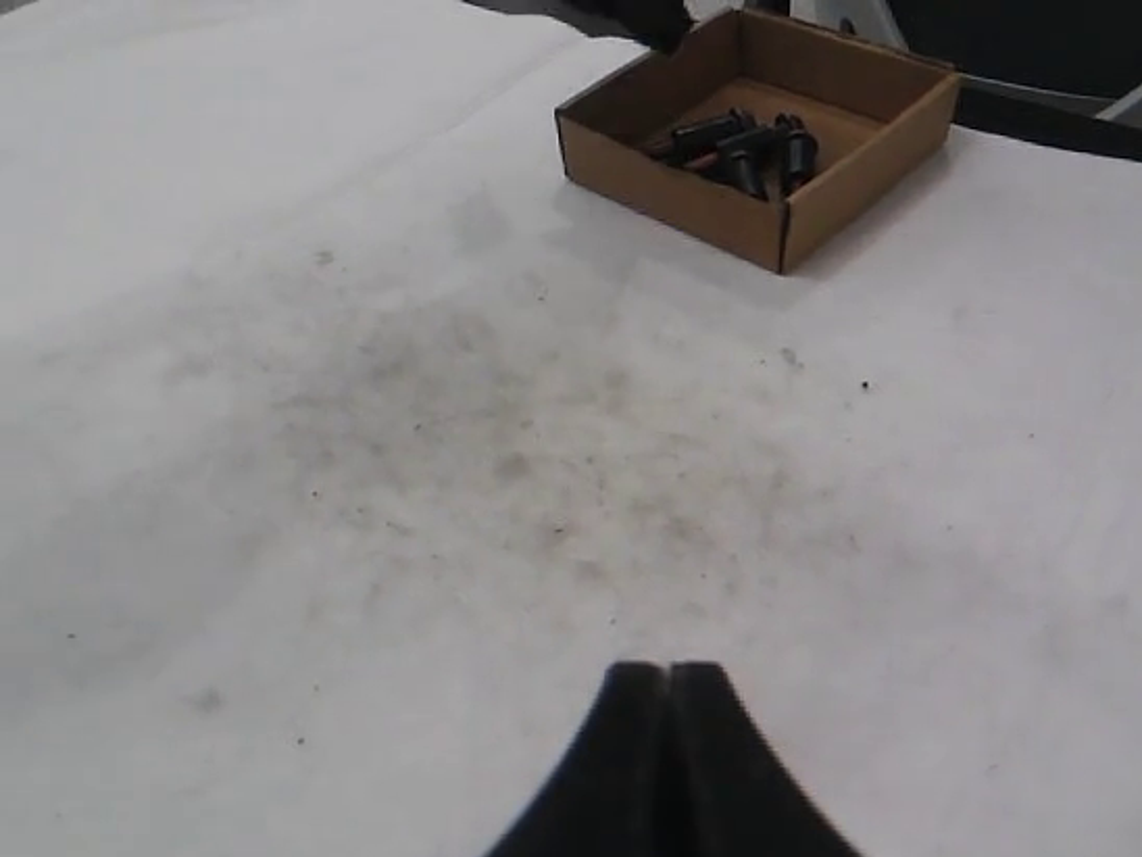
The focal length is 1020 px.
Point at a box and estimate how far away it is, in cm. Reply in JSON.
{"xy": [834, 203], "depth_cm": 49.8}
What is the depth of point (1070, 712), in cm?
33.3
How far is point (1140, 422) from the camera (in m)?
0.419
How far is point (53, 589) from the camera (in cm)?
38.6
